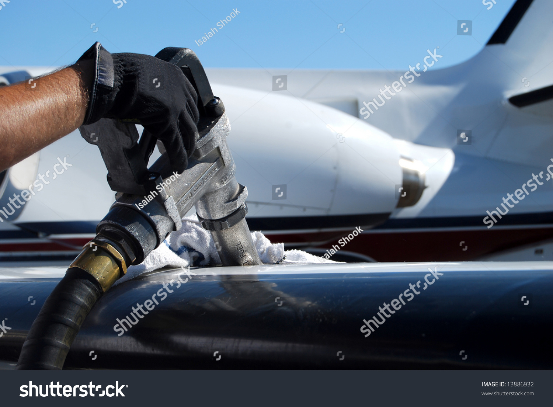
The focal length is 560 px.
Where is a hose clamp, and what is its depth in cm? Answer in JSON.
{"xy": [224, 220], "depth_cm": 90.1}
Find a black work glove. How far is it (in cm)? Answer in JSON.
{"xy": [146, 99], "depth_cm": 66.0}
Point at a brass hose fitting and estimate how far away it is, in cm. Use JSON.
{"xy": [101, 263], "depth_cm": 65.8}
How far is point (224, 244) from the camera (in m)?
0.938
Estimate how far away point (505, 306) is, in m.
0.589
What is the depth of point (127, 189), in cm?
72.7
